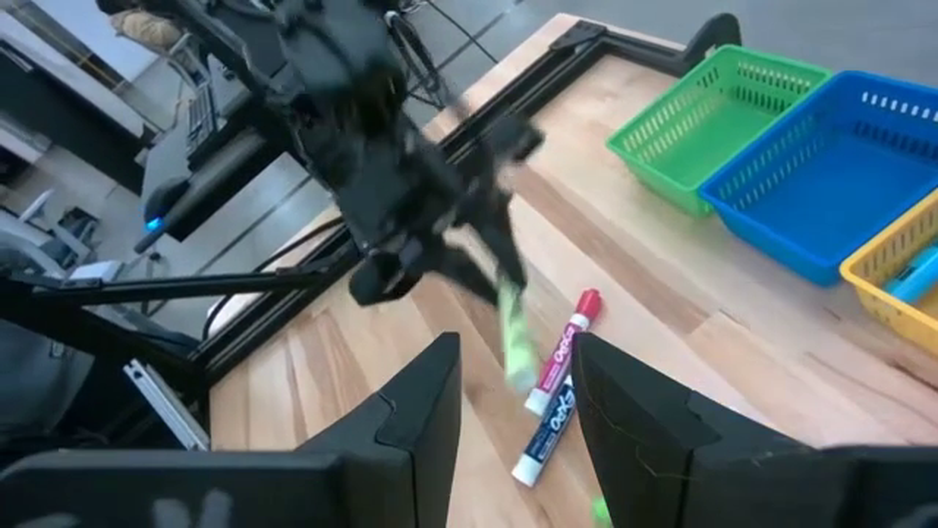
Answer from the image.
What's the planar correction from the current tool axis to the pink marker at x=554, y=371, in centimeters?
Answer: right: 5.8 centimeters and down: 16.6 centimeters
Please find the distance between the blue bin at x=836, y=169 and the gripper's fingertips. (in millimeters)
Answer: 412 millimeters
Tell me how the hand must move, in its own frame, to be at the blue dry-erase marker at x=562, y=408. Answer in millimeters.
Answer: right: 61 millimeters, down: 182 millimeters and forward: 218 millimeters
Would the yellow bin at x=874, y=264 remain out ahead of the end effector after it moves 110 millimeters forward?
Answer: yes
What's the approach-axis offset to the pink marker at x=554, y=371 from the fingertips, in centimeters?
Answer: 24.5 centimeters
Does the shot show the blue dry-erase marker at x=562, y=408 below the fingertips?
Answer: yes
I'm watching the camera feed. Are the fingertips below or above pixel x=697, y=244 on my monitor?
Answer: below
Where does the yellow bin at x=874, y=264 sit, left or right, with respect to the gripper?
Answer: right
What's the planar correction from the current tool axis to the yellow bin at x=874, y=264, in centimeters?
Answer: right: 24.5 centimeters and down: 4.8 centimeters
